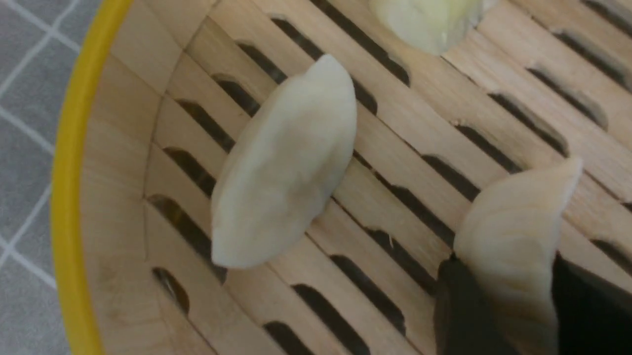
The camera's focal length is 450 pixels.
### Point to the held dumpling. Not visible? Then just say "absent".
(x=513, y=246)

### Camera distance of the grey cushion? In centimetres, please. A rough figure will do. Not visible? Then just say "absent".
absent

